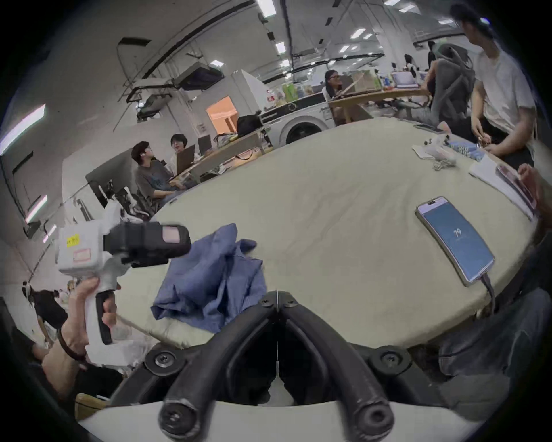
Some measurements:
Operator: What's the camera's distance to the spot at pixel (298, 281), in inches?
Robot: 8.6in
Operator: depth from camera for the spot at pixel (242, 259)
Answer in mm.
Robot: 272mm
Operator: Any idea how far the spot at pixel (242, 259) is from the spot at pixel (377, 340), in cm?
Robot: 23.1cm
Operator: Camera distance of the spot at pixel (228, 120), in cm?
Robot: 548.0cm
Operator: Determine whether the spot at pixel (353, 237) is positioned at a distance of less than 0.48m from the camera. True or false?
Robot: true
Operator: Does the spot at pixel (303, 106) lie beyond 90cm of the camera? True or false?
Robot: true
